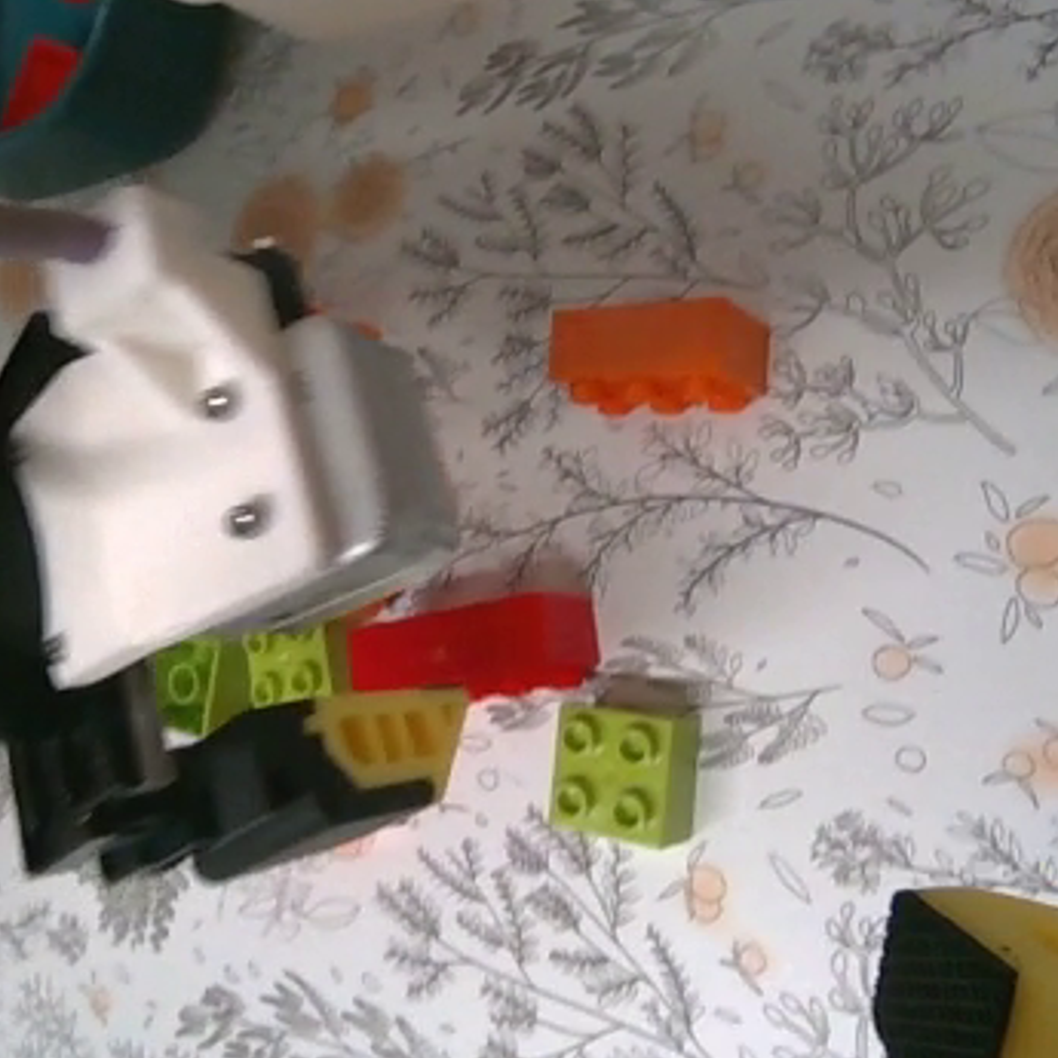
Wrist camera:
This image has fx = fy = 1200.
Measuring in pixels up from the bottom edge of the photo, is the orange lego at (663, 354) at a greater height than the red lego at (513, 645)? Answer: yes
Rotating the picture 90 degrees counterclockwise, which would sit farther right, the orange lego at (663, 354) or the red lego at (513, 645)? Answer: the red lego
